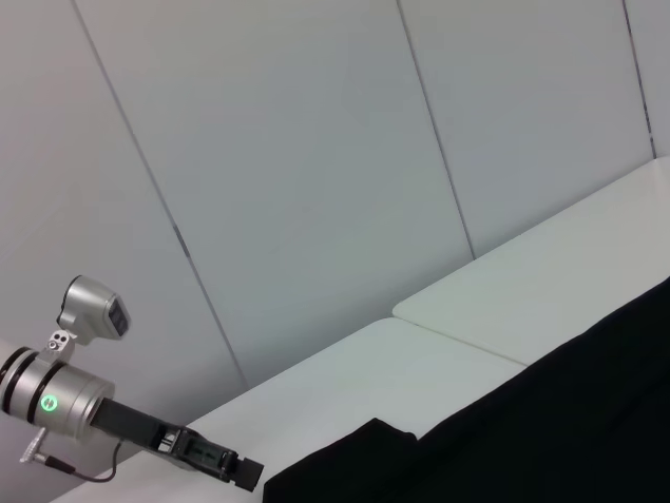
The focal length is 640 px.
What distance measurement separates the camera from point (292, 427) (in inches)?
27.25

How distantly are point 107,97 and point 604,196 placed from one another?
0.734 metres

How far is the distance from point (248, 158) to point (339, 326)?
0.272 meters

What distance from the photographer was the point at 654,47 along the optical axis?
3.197 ft

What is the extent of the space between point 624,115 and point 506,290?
41.8cm

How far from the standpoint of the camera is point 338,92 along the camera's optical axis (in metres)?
0.849

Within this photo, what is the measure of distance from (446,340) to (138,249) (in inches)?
15.47

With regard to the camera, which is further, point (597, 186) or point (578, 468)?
point (597, 186)

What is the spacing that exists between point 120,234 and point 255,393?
0.258 meters

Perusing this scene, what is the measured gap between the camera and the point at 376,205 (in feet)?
2.957

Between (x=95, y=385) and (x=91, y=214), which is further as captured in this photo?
(x=91, y=214)

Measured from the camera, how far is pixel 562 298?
74.1cm

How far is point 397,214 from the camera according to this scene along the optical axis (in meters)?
0.916

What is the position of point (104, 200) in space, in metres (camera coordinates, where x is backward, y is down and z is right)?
(-0.774, -0.061, -0.276)

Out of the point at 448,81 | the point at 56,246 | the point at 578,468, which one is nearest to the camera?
the point at 578,468

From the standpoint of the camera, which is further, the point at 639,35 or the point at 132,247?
the point at 639,35

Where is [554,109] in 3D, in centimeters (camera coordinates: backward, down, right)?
(-97.7, -21.7, 33.4)

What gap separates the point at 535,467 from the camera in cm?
49.9

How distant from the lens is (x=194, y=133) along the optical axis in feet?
2.608

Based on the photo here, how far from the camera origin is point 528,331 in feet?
2.297

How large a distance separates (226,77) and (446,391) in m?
0.459

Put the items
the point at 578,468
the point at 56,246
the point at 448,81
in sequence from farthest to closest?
1. the point at 448,81
2. the point at 56,246
3. the point at 578,468

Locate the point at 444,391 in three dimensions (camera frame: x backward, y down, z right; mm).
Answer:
(-650, 143, 112)
